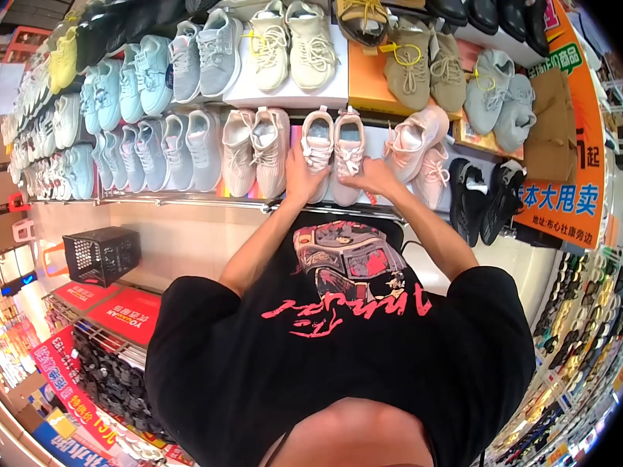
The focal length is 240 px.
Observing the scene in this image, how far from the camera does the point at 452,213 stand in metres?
0.584

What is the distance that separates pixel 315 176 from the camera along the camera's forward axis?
53.6cm

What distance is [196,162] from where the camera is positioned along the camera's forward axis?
57.5 centimetres

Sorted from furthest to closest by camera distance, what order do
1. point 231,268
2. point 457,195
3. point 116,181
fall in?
1. point 116,181
2. point 457,195
3. point 231,268

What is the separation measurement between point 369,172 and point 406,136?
0.391ft

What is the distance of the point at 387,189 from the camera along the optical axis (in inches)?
18.38

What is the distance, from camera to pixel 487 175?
0.564 m

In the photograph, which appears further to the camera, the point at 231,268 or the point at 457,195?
the point at 457,195

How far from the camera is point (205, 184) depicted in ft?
2.060

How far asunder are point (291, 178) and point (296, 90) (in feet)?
0.672

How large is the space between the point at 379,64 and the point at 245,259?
52.3cm

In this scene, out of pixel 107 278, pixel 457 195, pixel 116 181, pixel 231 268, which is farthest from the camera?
pixel 107 278

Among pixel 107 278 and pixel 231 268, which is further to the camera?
pixel 107 278

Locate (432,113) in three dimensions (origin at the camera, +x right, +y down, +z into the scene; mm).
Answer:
(261, -250, 413)

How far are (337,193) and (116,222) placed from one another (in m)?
2.159

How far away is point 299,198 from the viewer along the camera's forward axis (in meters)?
0.504

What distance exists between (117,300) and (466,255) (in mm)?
2102

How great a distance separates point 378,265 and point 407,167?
30.0cm

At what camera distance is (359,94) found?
1.519ft

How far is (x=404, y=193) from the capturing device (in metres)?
0.454

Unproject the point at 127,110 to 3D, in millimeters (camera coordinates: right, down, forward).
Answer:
(-520, -359, 465)

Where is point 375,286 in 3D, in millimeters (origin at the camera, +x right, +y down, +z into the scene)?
(83, 69, 299)
